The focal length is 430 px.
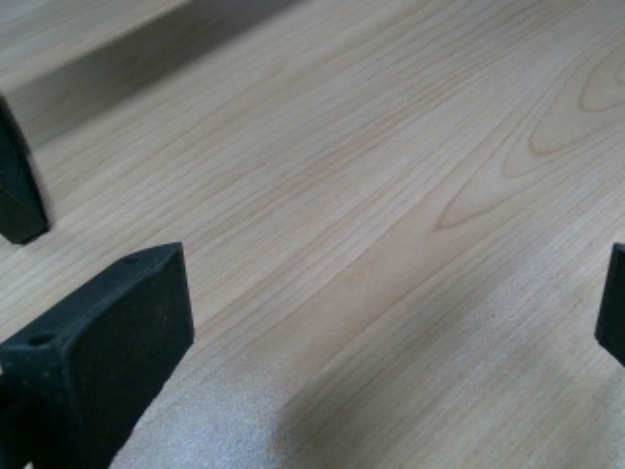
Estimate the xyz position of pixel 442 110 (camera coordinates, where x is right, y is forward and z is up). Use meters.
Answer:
(0.044, 0.141, 0.042)

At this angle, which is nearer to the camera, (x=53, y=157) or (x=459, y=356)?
(x=459, y=356)

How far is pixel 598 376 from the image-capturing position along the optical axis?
8.1 centimetres

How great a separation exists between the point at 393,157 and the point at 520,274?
54 millimetres

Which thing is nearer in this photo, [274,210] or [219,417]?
[219,417]

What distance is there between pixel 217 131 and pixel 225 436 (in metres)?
0.109

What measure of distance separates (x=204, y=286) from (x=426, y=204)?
2.61 inches

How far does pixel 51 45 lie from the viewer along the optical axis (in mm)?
255

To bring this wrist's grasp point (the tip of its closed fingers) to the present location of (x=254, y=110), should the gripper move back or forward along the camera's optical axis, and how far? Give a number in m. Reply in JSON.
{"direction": "forward", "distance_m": 0.054}

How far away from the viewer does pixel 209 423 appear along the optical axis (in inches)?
3.80

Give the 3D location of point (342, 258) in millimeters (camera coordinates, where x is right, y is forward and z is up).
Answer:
(8, 114, -7)

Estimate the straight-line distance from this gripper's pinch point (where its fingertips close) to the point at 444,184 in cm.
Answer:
3.1

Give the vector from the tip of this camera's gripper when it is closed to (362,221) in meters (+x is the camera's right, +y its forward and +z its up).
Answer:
(-0.005, 0.008, 0.011)

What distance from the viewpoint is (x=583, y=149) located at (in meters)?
0.117

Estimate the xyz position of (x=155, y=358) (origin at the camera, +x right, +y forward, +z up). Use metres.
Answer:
(-0.027, 0.077, -0.022)

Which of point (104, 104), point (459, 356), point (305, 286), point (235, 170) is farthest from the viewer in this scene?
point (104, 104)

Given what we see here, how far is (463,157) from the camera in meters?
0.126

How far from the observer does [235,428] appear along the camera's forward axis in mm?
94

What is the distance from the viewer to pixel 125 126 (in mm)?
181

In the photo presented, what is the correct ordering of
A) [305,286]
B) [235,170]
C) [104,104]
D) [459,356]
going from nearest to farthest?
[459,356] < [305,286] < [235,170] < [104,104]

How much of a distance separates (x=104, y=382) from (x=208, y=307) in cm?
5.1

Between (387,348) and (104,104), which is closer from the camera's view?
(387,348)

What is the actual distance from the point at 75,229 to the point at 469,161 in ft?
0.427

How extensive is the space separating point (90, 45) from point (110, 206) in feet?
0.462

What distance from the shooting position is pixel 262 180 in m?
0.141

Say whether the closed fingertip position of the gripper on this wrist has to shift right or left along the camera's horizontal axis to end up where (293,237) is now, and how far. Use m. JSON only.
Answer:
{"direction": "left", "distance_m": 0.025}

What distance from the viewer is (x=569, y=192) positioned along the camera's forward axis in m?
0.109
